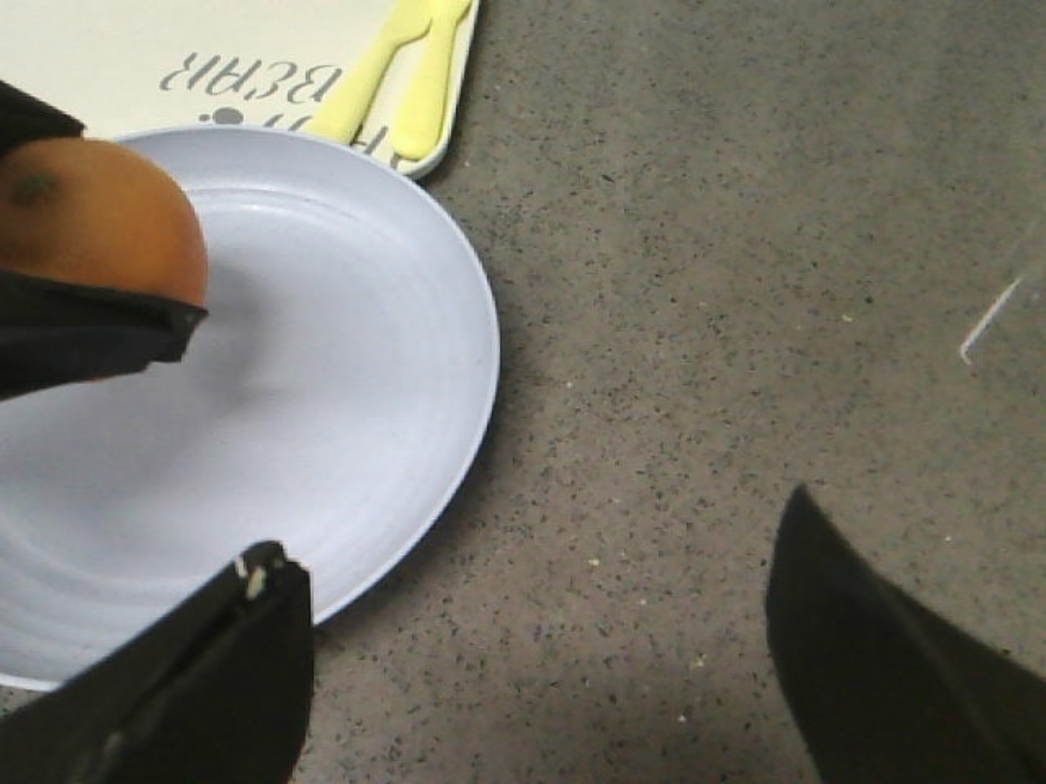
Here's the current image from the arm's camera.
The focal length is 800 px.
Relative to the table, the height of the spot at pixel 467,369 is 0.02 m.
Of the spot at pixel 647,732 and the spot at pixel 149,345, the spot at pixel 647,732 is lower.
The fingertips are 0.15 m off the table.
